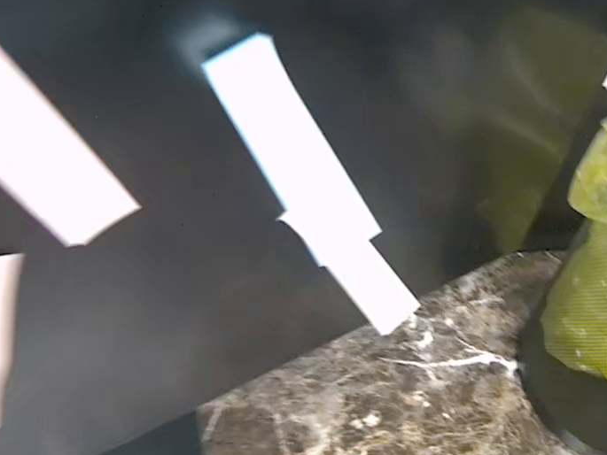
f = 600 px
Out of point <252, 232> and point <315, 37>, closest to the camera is point <315, 37>.
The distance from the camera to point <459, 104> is 0.270 m.
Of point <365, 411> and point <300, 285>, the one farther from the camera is point <365, 411>.
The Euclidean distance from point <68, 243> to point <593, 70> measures 0.266 m.
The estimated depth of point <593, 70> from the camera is 0.310 m.
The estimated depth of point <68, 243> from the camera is 0.221 m.
